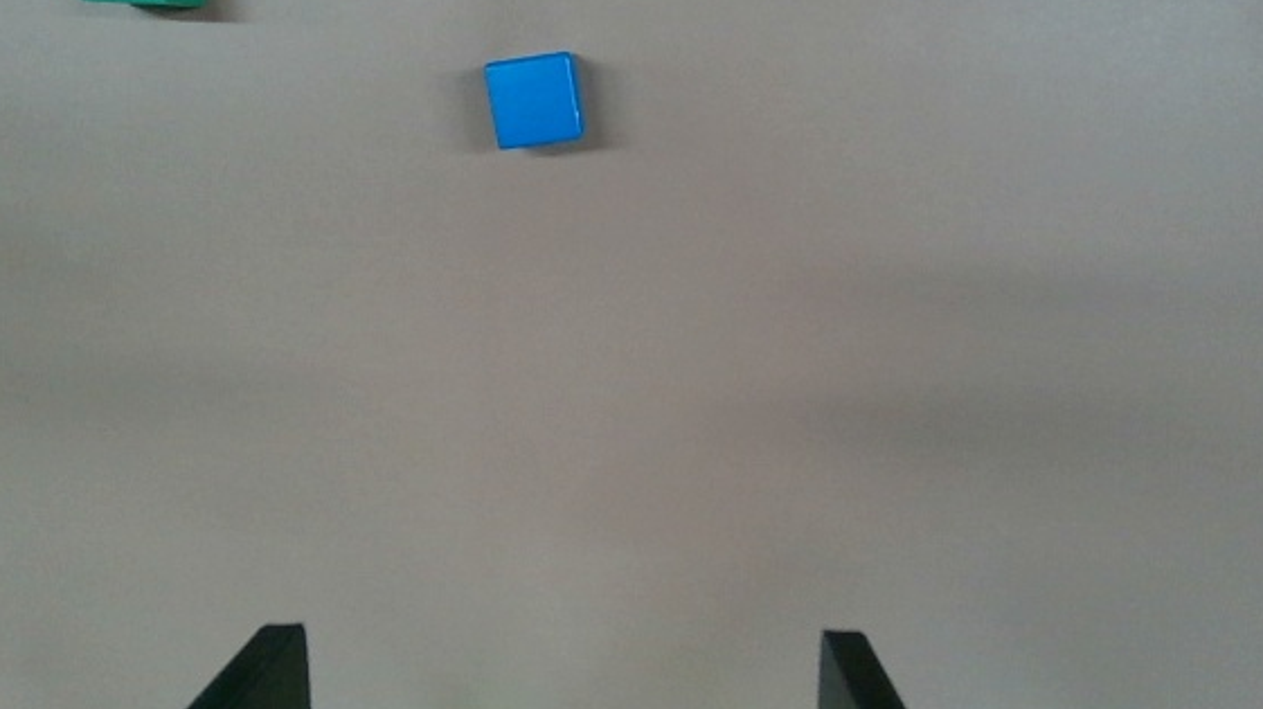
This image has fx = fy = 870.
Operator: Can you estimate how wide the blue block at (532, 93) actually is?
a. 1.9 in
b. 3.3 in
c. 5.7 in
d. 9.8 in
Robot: a
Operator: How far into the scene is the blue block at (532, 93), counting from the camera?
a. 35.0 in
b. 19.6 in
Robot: b
